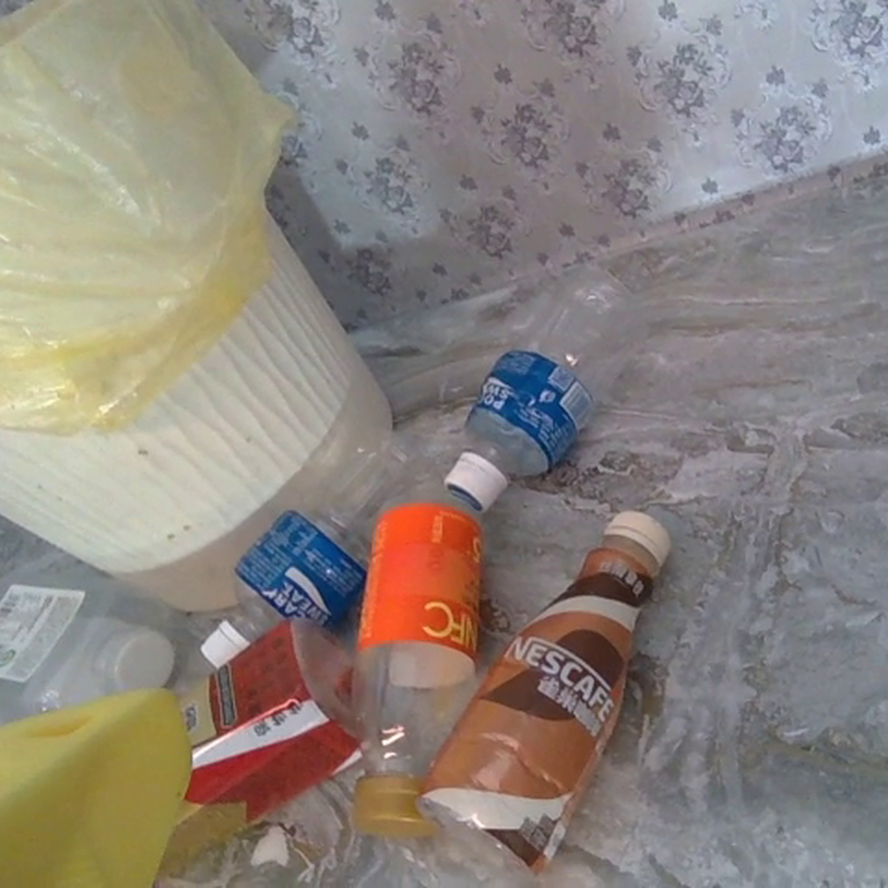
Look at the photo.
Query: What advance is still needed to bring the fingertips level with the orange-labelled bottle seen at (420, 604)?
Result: The orange-labelled bottle seen at (420, 604): 207 millimeters.
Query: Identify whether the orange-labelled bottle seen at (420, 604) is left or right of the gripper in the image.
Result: Left, judging by the image.
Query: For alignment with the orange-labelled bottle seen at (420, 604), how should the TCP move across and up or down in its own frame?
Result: You'd move 53 millimeters to the left and 141 millimeters down.
